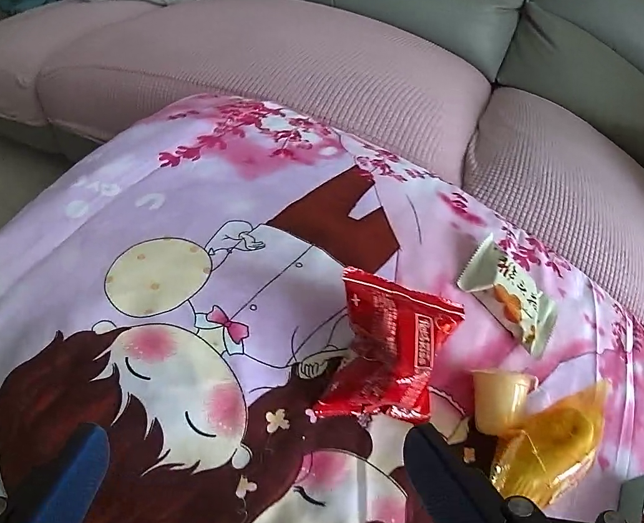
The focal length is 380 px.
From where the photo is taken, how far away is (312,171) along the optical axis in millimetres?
308

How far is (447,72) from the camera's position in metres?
0.612

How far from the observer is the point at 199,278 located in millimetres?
219

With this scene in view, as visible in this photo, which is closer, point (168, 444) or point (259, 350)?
point (168, 444)

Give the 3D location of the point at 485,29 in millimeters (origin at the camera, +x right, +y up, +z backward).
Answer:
(383, 522, -685)

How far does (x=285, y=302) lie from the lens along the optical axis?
221 mm

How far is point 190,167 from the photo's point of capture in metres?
0.286

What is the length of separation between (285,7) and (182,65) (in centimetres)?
36.0

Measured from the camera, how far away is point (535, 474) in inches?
5.79

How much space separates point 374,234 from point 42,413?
239 millimetres

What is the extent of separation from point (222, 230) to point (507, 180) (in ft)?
1.113

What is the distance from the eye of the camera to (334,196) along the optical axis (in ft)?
0.954

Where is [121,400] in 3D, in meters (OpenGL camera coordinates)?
(-0.102, -0.071, -0.168)

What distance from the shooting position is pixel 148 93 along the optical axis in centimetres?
46.3

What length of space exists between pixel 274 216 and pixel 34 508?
23.1cm

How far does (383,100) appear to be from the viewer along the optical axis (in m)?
0.454

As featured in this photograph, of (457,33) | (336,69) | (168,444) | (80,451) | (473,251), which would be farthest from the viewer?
(457,33)

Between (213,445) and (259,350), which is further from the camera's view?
(259,350)

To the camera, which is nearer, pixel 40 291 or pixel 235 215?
pixel 40 291

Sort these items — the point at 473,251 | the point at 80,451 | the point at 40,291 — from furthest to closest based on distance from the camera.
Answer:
the point at 473,251, the point at 40,291, the point at 80,451

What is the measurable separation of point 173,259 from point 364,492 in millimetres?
176

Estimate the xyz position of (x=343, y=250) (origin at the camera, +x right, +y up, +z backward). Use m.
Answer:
(0.014, 0.007, -0.255)

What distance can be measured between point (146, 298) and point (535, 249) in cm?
32.4
